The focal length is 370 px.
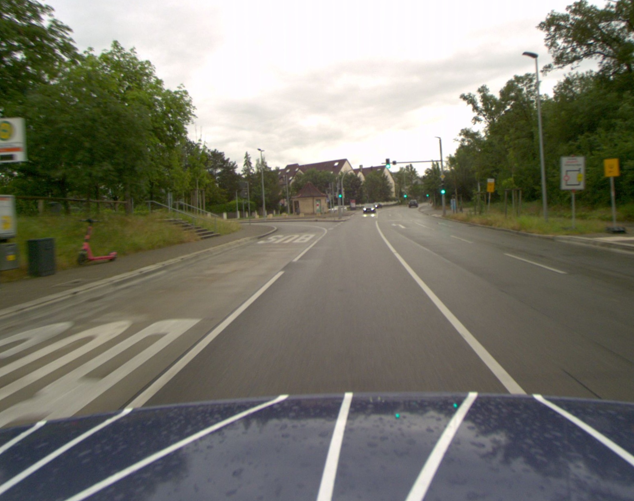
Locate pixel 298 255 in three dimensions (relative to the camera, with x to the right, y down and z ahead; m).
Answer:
(-0.54, 0.13, 12.50)

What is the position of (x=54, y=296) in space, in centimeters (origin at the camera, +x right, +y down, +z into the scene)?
(-482, 80, 747)

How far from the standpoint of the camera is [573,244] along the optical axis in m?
11.6

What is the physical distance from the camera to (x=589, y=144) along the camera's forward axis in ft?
71.1

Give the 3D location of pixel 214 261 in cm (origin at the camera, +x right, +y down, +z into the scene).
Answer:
(-316, 28, 1211)

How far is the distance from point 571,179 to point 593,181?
13.0 m

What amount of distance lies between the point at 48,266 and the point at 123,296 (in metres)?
2.69

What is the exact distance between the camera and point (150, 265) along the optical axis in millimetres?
10779

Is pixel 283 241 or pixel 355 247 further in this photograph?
pixel 283 241

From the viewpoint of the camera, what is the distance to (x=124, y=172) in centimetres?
1397

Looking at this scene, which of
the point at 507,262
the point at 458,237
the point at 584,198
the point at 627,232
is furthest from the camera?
the point at 584,198

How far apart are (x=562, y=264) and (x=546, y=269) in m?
0.95

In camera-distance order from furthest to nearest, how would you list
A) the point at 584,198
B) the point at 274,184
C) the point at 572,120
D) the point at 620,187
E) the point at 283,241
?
1. the point at 274,184
2. the point at 572,120
3. the point at 584,198
4. the point at 620,187
5. the point at 283,241

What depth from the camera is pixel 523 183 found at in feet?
105

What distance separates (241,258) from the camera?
12.6 m

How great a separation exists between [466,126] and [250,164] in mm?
43304

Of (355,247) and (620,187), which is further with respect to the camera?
(620,187)

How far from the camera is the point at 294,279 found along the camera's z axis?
28.4 feet

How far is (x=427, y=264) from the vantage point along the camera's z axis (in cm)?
964

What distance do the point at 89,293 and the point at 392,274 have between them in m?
6.17

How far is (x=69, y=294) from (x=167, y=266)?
115 inches

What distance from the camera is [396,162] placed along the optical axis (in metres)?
36.7

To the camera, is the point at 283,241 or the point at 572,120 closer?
the point at 283,241
